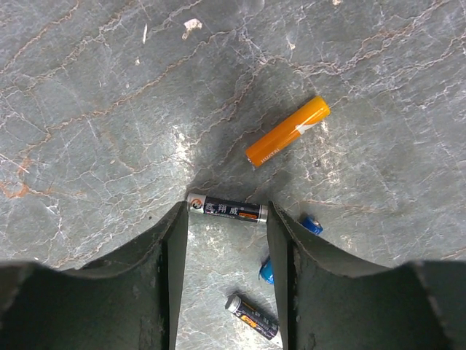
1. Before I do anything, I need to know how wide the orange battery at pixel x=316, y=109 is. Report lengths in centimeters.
1.0 centimeters
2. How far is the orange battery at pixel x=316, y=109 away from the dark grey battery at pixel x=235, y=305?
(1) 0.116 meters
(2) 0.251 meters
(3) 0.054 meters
1
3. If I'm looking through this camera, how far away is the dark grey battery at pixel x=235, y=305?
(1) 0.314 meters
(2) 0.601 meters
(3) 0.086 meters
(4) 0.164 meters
4
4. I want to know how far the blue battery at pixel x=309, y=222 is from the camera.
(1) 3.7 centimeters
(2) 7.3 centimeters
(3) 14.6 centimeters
3
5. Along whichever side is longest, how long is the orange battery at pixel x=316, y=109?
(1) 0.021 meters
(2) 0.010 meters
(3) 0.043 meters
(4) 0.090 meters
3
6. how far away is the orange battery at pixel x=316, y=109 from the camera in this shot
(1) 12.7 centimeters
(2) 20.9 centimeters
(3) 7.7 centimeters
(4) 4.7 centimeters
1
